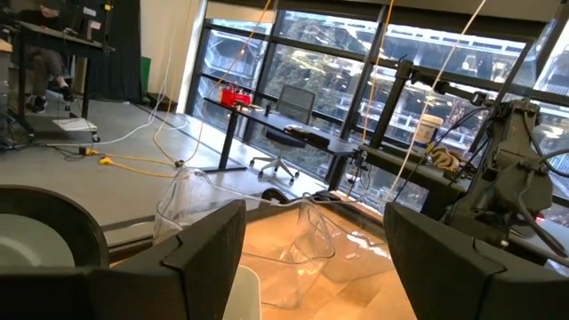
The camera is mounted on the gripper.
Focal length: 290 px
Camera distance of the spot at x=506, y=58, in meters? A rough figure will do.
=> 2.95
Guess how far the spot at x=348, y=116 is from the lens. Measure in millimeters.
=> 3607
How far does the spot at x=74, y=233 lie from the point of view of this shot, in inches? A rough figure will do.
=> 9
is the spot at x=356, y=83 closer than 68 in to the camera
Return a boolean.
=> False
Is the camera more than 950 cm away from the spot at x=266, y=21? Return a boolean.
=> False
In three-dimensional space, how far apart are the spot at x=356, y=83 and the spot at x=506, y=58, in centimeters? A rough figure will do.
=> 155
